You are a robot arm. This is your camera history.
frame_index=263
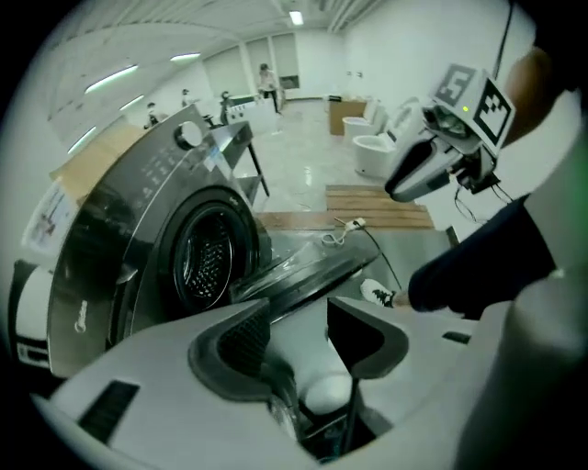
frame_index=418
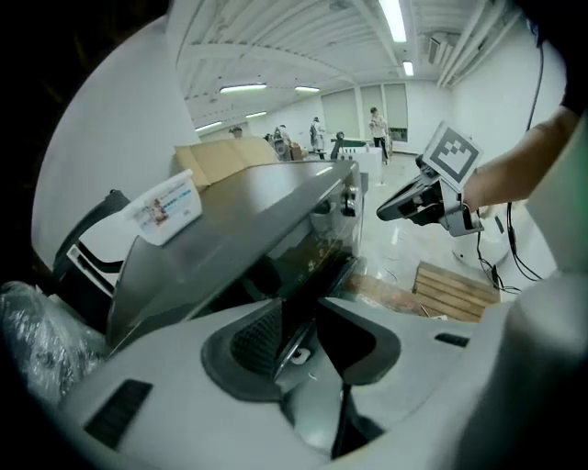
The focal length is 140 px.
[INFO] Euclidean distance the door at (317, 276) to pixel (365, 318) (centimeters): 17.1
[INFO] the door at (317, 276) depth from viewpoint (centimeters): 22.6
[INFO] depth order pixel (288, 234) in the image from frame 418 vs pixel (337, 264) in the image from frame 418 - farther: pixel (337, 264) in the image from frame 418
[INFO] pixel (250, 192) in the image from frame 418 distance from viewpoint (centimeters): 25.4
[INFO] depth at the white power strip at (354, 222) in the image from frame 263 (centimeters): 98.4
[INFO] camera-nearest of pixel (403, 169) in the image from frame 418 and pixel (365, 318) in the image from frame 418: pixel (365, 318) in the image from frame 418
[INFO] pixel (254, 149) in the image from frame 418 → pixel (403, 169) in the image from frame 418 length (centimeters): 416.2
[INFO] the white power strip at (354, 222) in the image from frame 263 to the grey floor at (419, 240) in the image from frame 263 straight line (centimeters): 52.9
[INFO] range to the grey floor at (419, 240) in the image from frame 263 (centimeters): 83.5
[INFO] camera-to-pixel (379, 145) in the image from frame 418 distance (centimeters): 339.3
